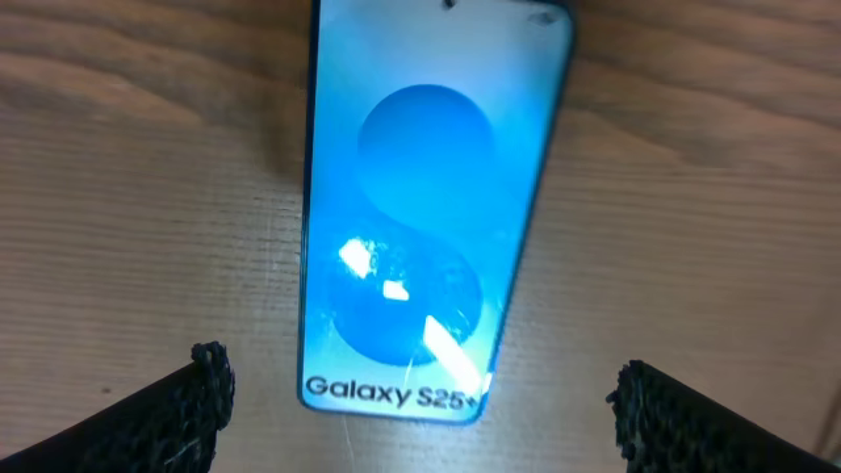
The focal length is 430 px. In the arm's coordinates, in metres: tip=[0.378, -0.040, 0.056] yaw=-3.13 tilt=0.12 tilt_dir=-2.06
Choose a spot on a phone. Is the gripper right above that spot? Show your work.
Phone: at (439, 72)
Spot straight below the gripper: (412, 278)
Gap right in the image ≈ 0.008 m
Gap up in the image ≈ 0.066 m
Image right, in the arm's axes = (cos(yaw), sin(yaw)) = (cos(-3.13), sin(-3.13)) = (-1.000, -0.012)
Image up, in the arm's axes = (-sin(yaw), cos(yaw)) = (0.012, -1.000)
Move = gap right · image right + gap up · image up = 0.008 · (-1.000, -0.012) + 0.066 · (0.012, -1.000) = (-0.007, -0.066) m
New position = tip + move = (0.378, -0.040) + (-0.007, -0.066) = (0.371, -0.106) m
Length of the move = √((-0.007)² + (-0.066)²) = 0.066 m
Lined up (within 0.02 m)? 0.066 ≥ 0.02, so no
